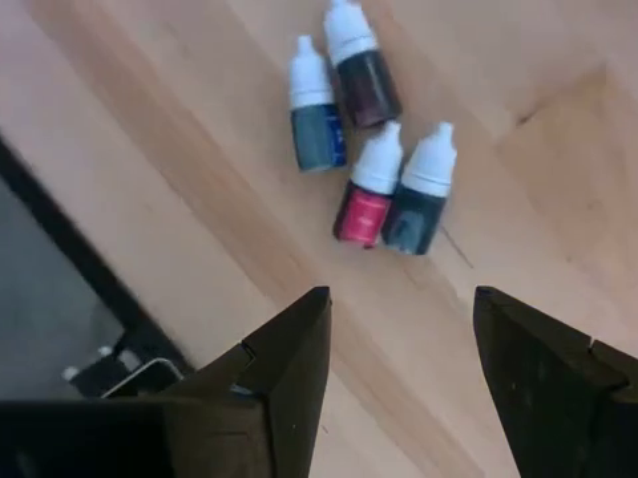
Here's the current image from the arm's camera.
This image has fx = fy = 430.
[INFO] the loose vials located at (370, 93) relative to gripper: left 10 millimeters, up 49 millimeters, forward 62 millimeters
